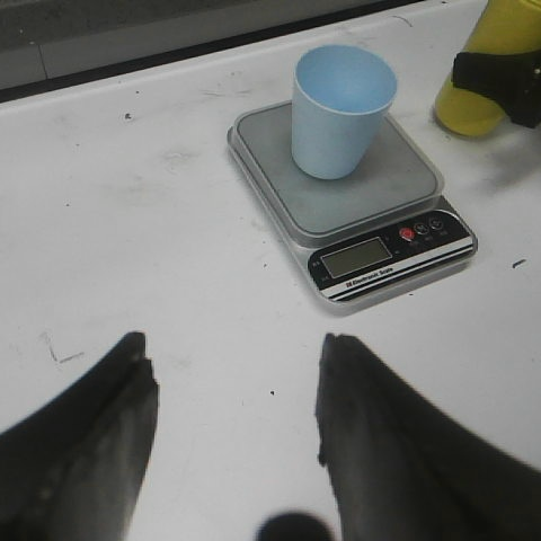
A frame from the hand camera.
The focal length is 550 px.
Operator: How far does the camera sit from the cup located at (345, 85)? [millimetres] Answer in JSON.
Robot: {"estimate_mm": 433}
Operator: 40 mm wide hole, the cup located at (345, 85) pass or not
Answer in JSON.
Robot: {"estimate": false}
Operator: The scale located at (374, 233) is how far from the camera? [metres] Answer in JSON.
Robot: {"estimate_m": 0.443}
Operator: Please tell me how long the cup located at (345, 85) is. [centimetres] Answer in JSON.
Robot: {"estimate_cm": 9.8}
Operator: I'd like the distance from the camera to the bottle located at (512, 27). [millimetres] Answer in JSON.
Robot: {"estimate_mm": 440}
